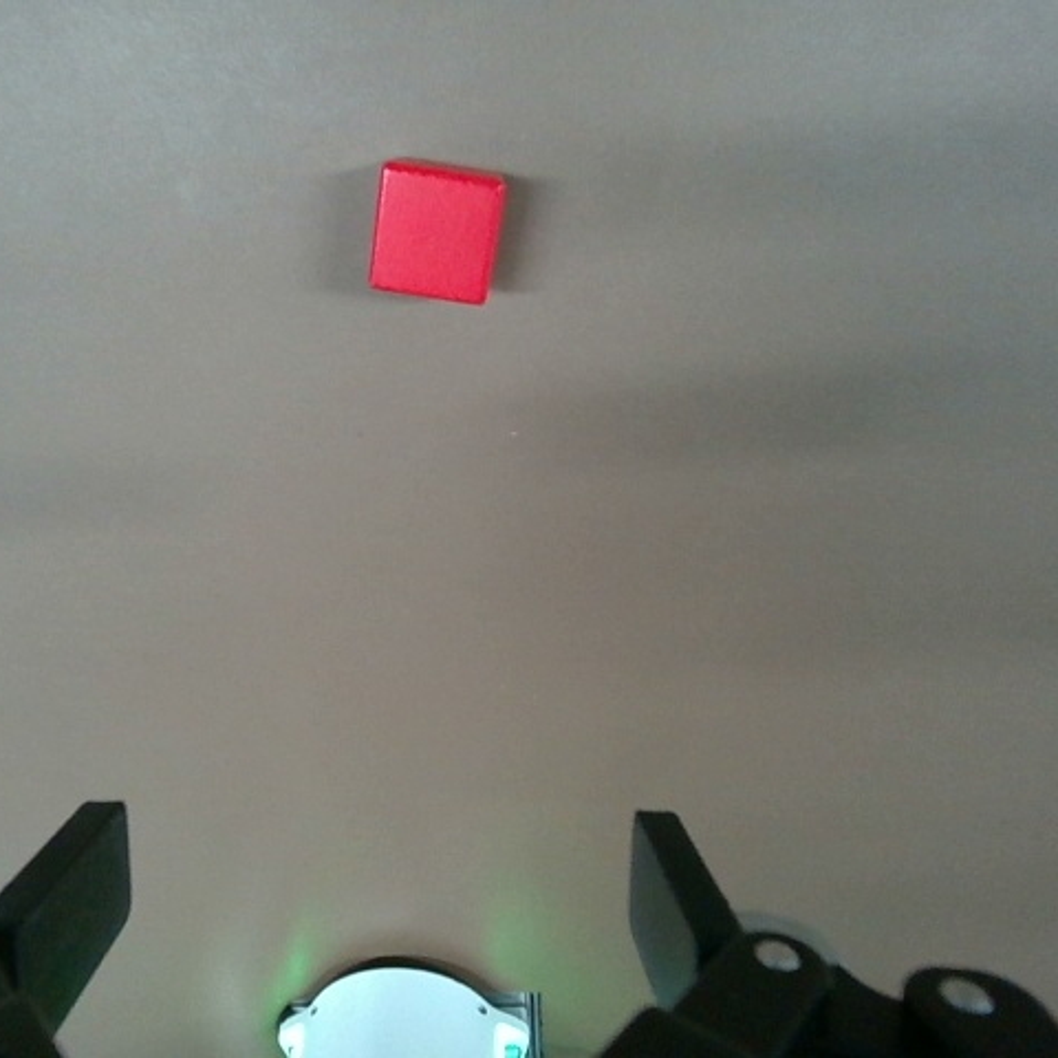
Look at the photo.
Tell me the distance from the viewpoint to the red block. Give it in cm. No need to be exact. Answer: 35 cm
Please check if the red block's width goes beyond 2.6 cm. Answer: yes
